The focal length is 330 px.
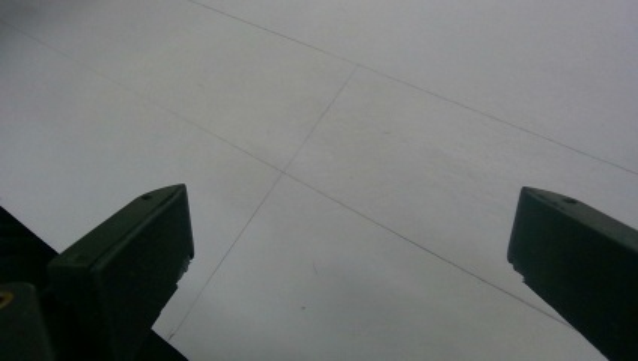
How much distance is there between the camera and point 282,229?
0.18 meters

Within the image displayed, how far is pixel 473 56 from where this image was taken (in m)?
0.22

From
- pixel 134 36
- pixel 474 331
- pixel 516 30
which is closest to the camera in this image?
pixel 474 331

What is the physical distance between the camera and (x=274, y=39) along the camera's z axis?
241 millimetres

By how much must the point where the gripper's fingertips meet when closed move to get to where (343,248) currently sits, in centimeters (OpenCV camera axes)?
(0.5, 3.1, 6.5)

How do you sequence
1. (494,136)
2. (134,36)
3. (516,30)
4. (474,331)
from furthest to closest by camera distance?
(134,36)
(516,30)
(494,136)
(474,331)

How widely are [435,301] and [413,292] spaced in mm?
11

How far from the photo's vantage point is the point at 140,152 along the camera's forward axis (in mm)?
215

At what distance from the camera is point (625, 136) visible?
18.5 cm

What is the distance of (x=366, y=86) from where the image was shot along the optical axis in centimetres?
21.7

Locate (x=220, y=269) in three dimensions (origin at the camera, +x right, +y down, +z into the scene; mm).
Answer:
(-54, 50, 180)

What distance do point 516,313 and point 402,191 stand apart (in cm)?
8.1

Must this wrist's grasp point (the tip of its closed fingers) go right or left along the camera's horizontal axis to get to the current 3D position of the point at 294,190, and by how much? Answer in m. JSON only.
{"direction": "left", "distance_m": 0.023}

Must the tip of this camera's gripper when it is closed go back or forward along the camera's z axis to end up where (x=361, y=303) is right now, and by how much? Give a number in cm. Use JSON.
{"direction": "forward", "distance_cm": 5.4}

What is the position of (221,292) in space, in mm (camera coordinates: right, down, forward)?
(-52, 60, 175)

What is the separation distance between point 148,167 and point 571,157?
0.833 feet

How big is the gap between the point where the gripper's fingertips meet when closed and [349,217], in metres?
0.07

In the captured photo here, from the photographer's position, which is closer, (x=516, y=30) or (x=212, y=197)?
(x=212, y=197)

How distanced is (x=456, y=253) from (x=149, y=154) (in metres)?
0.20

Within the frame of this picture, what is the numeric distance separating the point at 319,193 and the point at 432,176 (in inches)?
2.58

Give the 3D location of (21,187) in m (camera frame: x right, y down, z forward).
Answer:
(-0.195, 0.005, 0.214)

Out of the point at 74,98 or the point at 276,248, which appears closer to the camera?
the point at 276,248

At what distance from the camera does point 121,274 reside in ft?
0.20

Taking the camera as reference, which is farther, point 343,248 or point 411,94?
point 411,94

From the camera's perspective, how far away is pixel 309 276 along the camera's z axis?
17.4 centimetres

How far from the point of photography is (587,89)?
198mm

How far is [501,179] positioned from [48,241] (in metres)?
0.27
